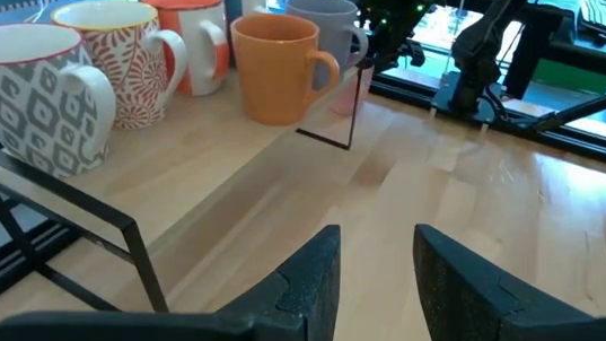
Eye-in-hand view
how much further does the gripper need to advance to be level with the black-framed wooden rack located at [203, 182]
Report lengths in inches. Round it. Approx. 8 in
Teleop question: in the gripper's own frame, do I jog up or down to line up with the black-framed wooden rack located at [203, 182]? Down
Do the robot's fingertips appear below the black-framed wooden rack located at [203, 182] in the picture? Yes
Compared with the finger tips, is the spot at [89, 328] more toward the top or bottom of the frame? Bottom
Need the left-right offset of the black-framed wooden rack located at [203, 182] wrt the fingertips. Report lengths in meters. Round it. Left: 0.13 m
